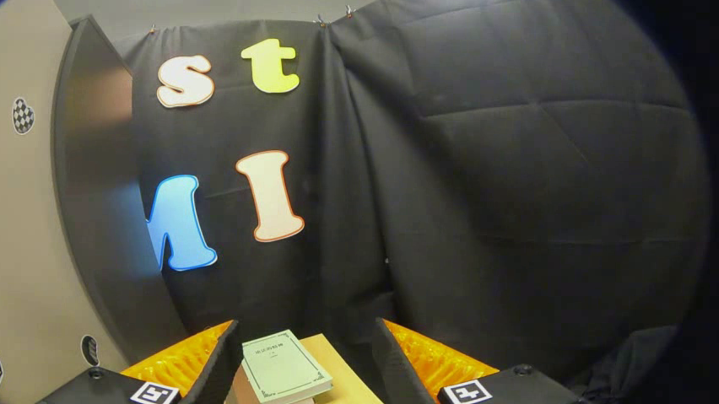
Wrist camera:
Question: If you stretched a string from pixel [430, 302] straight to pixel [391, 140], how long would it be? Give it in cm. Return JSON.
Answer: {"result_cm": 55.0}

Question: Range to pixel [487, 335]? Give it in cm. Return JSON.
Answer: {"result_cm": 62.8}

Question: Let me know the depth of pixel [495, 52]. Give it in cm. Return JSON.
Answer: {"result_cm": 54.6}

